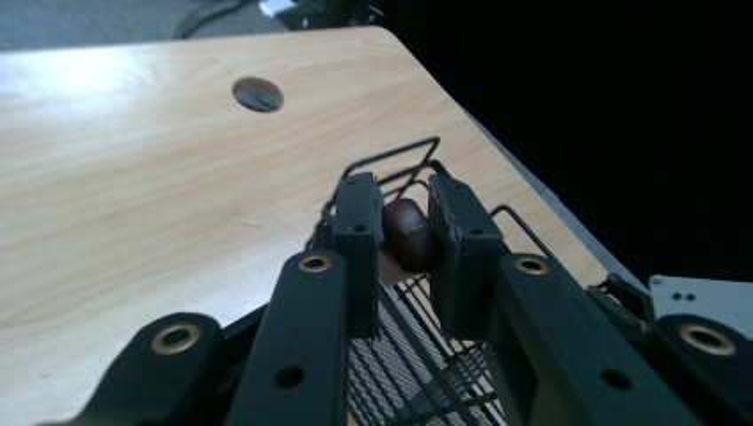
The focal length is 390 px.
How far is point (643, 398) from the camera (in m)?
0.047
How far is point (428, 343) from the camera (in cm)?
28.0
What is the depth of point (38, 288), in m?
0.224
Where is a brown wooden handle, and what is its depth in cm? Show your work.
Location: (409, 233)
Edge pixels: (390, 203), (427, 268)
Apparent size = sqrt((427 - 390)^2 + (268 - 203)^2) = 75 px
Physical size ≈ 2.0 cm
Depth = focal length * physical size / apparent size = 390 * 2.0 / 75 = 10.4 cm
